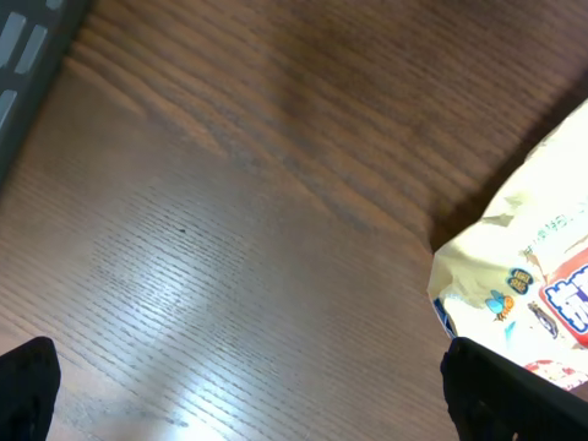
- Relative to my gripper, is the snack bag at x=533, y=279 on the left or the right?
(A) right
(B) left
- (A)
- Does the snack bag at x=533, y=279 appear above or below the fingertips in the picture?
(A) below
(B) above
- (B)
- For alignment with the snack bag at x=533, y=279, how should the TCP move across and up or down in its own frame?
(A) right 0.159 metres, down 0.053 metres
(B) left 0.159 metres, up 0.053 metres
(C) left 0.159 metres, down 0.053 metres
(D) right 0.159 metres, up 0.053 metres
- (A)
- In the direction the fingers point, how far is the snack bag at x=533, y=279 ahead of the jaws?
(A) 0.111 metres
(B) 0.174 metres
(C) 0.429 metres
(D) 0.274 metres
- (A)
